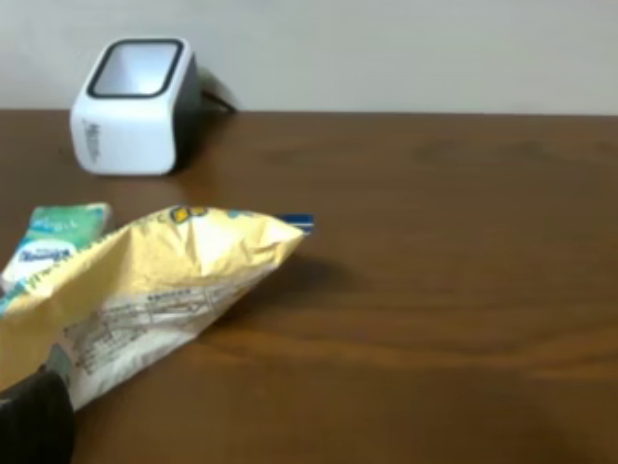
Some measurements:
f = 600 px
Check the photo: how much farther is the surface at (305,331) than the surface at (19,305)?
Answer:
It's 8.8cm farther away.
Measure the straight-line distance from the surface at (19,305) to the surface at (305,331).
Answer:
Around 15.0cm, point to point.
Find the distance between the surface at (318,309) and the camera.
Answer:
It's about 36.4cm away.
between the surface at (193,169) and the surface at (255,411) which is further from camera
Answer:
The surface at (193,169) lies farther out.
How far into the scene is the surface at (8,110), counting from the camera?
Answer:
I'd estimate 67.0cm.
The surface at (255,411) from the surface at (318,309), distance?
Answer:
approx 8.0cm
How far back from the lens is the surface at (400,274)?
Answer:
It's roughly 38.3cm from the lens.
